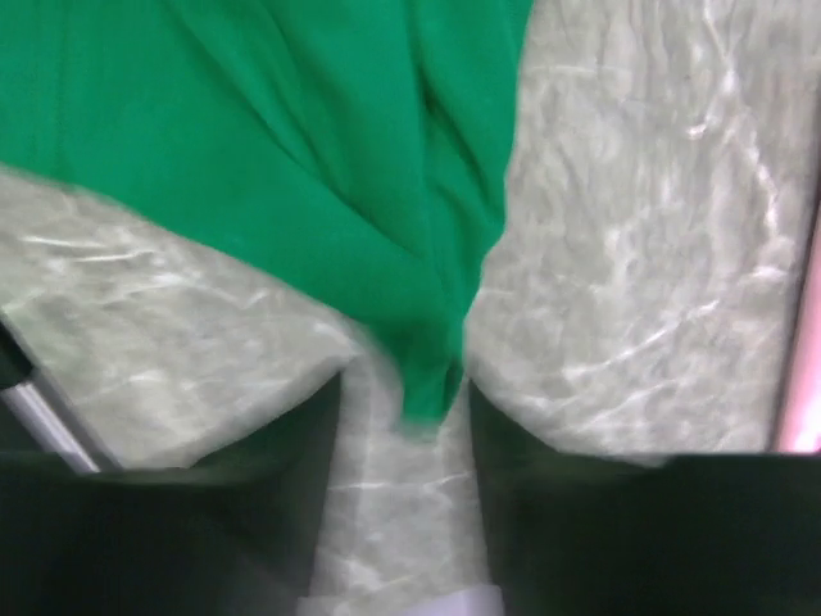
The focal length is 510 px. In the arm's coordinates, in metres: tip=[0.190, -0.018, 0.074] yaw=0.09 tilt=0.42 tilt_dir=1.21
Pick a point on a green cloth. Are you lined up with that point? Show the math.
Green cloth: at (323, 140)
Spot straight below the gripper: (381, 286)
Gap right in the image ≈ -0.017 m
Gap up in the image ≈ 0.055 m
Image right, in the arm's axes = (cos(yaw), sin(yaw)) = (cos(0.09), sin(0.09)) = (0.996, 0.090)
Image up, in the arm's axes = (-sin(yaw), cos(yaw)) = (-0.090, 0.996)
Move = gap right · image right + gap up · image up = -0.017 · (0.996, 0.090) + 0.055 · (-0.090, 0.996) = (-0.022, 0.053) m
Target = tip + move = (0.190, -0.018) + (-0.022, 0.053) = (0.168, 0.035) m
Distance to move = √((-0.022)² + 0.053²) = 0.057 m
Lined up (within 0.02 m)? 0.057 ≥ 0.02, so no
